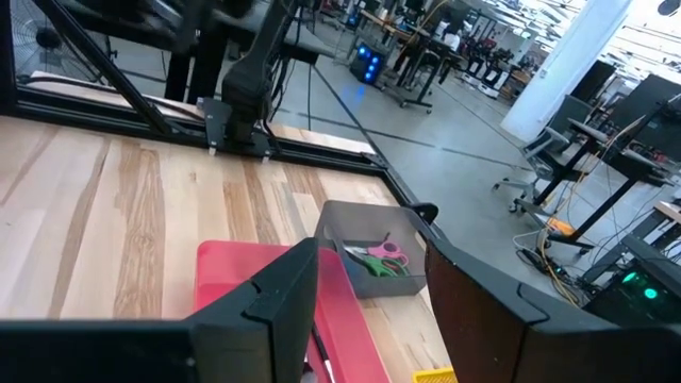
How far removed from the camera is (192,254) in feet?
1.521

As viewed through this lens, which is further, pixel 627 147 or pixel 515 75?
pixel 515 75

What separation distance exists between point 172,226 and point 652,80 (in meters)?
3.564

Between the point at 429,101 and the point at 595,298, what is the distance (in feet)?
13.321

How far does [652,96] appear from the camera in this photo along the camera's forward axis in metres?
2.607

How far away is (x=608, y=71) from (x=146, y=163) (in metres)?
6.127

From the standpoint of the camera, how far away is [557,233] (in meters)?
3.163

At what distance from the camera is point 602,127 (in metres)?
2.943

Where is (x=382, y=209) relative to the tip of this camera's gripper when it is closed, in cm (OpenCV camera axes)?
(6.3, 0.9, 50.2)

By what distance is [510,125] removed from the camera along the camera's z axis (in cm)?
572.8

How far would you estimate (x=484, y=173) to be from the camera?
417.2 cm

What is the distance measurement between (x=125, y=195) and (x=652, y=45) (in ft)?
20.212

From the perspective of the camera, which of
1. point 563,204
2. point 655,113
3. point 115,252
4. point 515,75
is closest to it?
point 115,252

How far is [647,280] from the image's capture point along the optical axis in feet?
7.758

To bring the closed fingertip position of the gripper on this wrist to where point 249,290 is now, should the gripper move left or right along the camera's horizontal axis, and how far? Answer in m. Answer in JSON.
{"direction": "left", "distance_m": 0.029}

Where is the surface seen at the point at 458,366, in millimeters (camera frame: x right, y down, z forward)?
(28, 42, 83)

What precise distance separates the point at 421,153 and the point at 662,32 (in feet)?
11.716

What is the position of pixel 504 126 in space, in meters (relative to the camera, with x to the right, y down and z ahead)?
(2.787, -1.149, 5.863)

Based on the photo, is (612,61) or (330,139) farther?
(612,61)

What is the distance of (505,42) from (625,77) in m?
1.791

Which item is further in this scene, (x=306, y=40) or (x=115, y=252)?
(x=306, y=40)

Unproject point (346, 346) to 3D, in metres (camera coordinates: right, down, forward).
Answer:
(0.007, 0.185, 0.418)

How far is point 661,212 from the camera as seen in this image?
241.7 cm

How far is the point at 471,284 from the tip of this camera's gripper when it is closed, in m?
0.039

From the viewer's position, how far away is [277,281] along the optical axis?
7.5 centimetres

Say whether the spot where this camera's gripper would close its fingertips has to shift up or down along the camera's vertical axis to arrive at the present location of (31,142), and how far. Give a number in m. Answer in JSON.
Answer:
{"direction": "up", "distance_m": 0.095}

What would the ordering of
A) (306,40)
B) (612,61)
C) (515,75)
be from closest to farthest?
(306,40) → (612,61) → (515,75)
